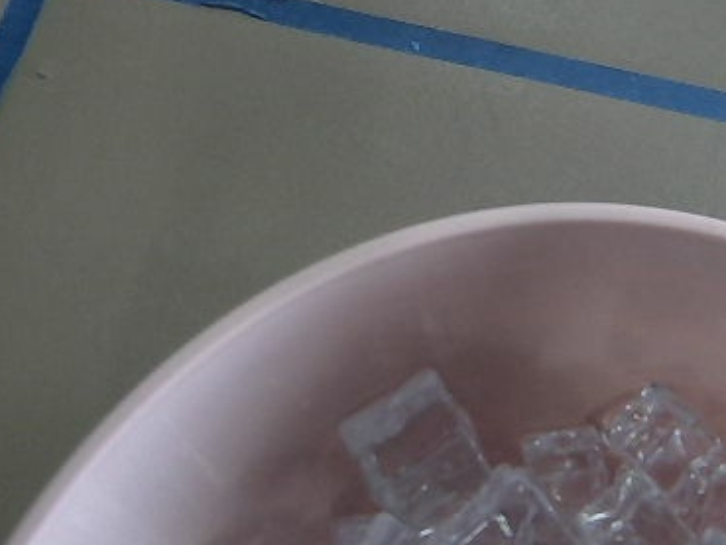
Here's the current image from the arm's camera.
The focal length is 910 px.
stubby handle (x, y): No stubby handle in view.
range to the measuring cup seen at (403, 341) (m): No measuring cup visible.
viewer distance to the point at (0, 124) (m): 0.263
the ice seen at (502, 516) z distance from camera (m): 0.199
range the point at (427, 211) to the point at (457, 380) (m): 0.068
